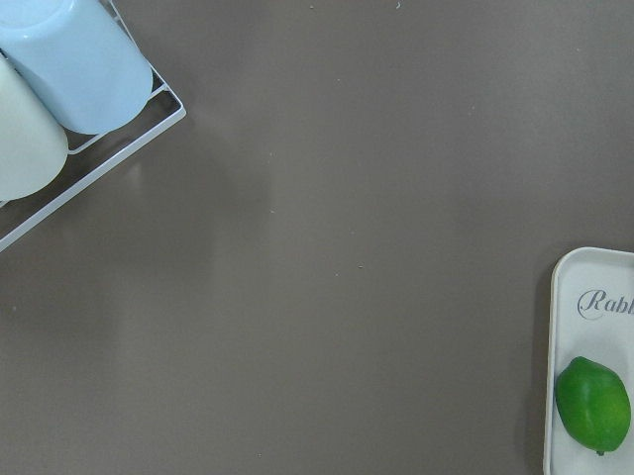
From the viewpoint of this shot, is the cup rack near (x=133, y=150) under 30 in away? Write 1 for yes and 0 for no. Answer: 1
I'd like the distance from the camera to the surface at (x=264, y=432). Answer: 14.6 in
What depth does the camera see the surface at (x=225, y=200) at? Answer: 15.7 in
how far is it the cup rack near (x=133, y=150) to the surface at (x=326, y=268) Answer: 7.7 in
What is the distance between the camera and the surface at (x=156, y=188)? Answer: 15.5 in
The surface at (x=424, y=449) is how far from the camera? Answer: 14.9 in
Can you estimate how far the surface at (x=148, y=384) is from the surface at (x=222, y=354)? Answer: 2.5 in
